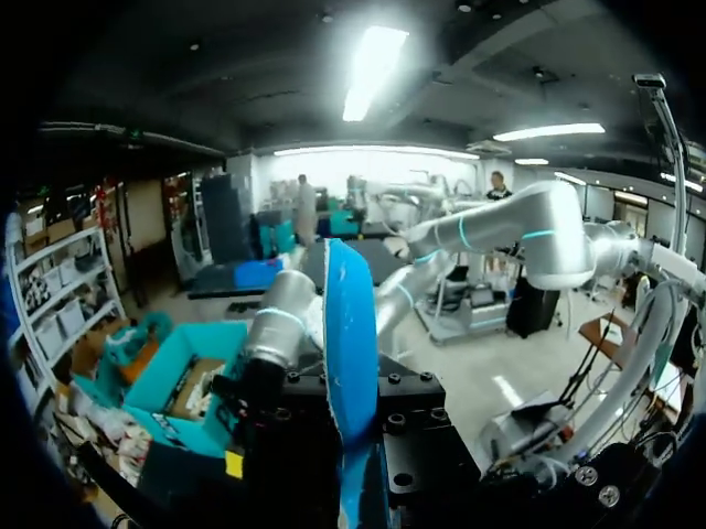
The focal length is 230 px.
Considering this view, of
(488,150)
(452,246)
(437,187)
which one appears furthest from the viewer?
(488,150)

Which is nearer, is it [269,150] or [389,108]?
[389,108]

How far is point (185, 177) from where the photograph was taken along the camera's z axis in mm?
2861

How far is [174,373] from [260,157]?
5281mm

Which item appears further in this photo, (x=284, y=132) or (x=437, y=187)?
(x=284, y=132)

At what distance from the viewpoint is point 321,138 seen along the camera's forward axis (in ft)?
14.484

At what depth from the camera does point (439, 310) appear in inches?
85.17

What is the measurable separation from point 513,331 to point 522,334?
102mm

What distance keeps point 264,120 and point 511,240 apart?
515.4 cm

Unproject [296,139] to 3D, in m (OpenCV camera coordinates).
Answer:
(-1.385, -2.879, 4.391)

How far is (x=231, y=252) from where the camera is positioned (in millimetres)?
1597

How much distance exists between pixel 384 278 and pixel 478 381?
1.027 m

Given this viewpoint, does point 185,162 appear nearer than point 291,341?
No

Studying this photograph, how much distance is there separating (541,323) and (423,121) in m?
4.386

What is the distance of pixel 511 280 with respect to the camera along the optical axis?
2.111 m

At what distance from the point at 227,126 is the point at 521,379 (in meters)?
6.035

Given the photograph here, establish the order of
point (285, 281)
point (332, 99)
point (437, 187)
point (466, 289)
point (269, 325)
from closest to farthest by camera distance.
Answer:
1. point (269, 325)
2. point (285, 281)
3. point (437, 187)
4. point (466, 289)
5. point (332, 99)

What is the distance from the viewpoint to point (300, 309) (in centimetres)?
39.0

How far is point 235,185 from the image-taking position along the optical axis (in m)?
1.461

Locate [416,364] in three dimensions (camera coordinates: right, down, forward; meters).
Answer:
(0.435, 0.713, 1.649)

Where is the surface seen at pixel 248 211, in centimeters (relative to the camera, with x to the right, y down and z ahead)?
(-89.4, -48.4, 169.2)

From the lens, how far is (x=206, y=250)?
332.8cm

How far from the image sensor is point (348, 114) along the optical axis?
8.141 ft
